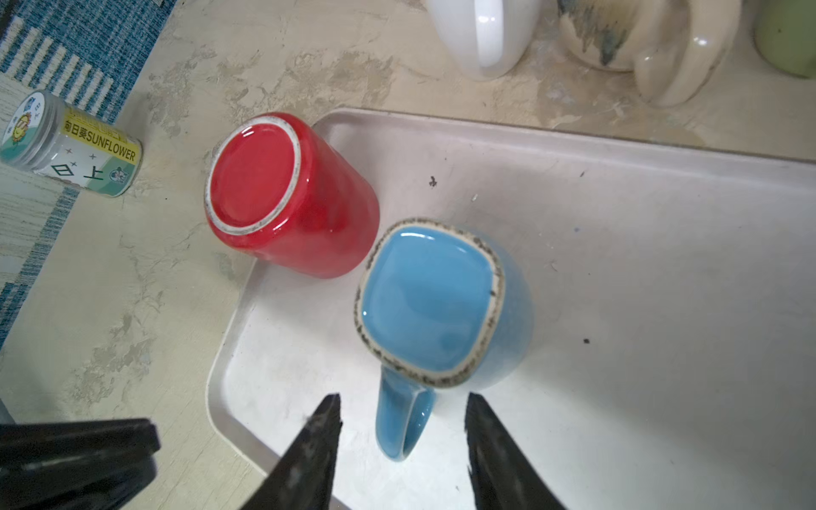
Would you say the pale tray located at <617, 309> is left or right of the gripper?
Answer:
right
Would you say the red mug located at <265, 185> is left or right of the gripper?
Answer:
left
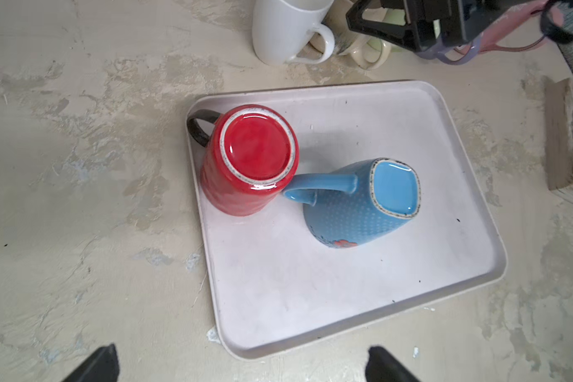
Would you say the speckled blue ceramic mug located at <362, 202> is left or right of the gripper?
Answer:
right
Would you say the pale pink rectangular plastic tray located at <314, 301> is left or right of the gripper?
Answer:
right
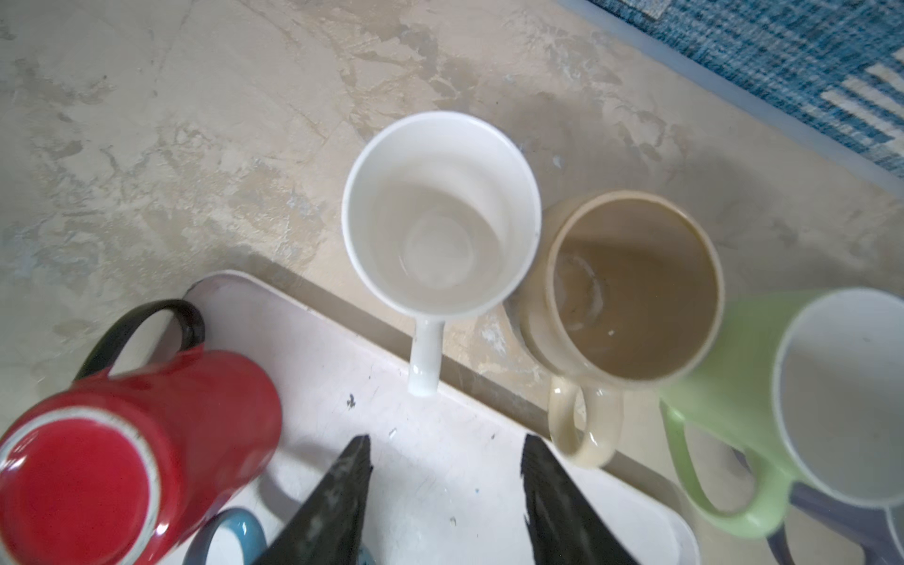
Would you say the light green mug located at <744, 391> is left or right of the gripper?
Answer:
right
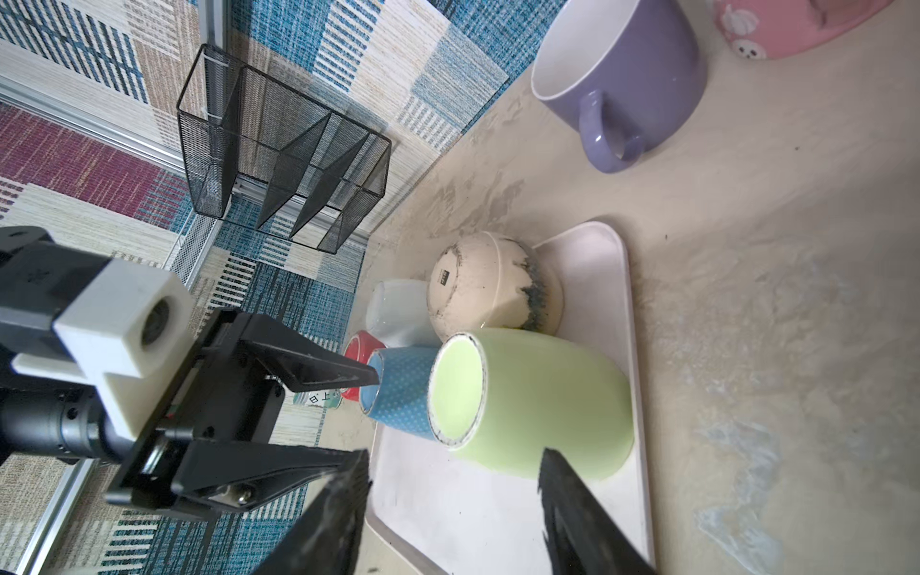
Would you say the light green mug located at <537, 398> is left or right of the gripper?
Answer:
right
